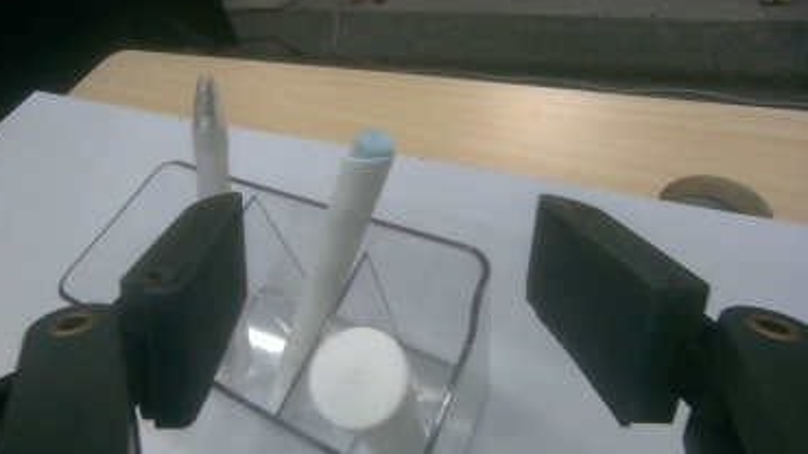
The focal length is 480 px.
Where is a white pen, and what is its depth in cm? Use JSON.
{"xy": [208, 132], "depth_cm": 14.5}
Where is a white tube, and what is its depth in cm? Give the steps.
Position in the image: (363, 393)
Endpoints: (317, 406), (411, 384)
Apparent span = sqrt((411 - 317)^2 + (406 - 384)^2) = 97 px
Actual span: about 2.5 cm
Distance = focal length * actual span / apparent span = 480 * 2.5 / 97 = 12.4 cm
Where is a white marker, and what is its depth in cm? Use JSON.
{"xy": [370, 160], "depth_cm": 12.2}
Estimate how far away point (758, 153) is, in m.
0.265
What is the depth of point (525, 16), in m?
1.459
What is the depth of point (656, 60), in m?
1.228
